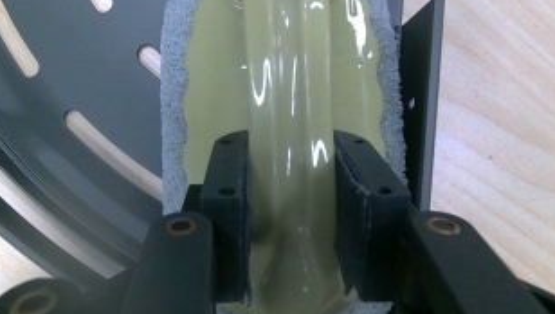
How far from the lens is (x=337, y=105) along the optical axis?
0.10 metres

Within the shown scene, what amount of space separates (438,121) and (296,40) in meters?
0.09

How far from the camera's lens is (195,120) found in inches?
4.38

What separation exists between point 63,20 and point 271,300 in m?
0.14

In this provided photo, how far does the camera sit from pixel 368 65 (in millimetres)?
114

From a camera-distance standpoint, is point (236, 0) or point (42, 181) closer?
point (236, 0)

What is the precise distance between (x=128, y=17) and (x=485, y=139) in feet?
0.49

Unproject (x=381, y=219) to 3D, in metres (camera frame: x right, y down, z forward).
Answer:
(0.020, 0.012, 0.077)

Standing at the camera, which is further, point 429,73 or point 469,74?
point 469,74

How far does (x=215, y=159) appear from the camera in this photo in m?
0.09

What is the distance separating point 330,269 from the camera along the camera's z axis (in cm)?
9.3

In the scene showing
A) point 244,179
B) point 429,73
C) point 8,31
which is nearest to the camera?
point 244,179

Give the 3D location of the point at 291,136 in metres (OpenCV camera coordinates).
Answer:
(0.003, -0.005, 0.089)

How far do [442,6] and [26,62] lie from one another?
6.15 inches

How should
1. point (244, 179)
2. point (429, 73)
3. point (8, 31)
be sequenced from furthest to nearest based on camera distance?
point (8, 31), point (429, 73), point (244, 179)

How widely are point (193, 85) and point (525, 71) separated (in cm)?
13.0

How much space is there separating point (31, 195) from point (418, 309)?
15.1 centimetres

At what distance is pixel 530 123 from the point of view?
0.16 metres

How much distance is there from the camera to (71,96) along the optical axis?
0.504 ft

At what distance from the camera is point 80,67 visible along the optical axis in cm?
15.3

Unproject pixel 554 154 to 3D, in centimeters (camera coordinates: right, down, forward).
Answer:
(10.8, -0.1, 15.9)

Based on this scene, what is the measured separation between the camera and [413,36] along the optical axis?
0.12 meters

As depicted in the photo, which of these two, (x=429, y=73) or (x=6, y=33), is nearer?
(x=429, y=73)
